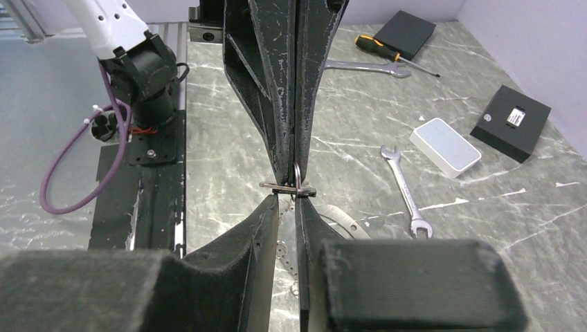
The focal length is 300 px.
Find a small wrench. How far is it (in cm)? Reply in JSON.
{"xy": [405, 190], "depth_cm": 47.4}
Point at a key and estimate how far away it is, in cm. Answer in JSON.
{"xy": [287, 186], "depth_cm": 14.1}
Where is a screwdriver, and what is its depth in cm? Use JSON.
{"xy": [383, 51], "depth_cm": 66.3}
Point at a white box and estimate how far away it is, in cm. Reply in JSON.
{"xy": [446, 146], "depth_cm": 51.0}
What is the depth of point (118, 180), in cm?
44.2
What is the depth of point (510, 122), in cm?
55.3
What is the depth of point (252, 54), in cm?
14.9
